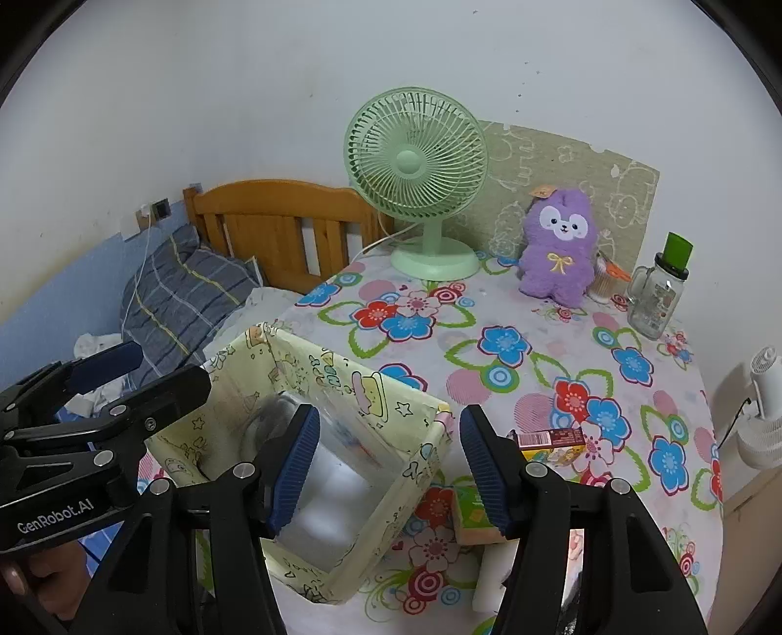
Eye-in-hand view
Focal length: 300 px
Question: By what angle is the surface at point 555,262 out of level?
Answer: about 61 degrees

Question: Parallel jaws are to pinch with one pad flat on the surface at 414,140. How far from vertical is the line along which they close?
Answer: about 75 degrees

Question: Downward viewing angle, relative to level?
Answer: about 37 degrees

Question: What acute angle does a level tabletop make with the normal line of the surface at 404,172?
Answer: about 9 degrees

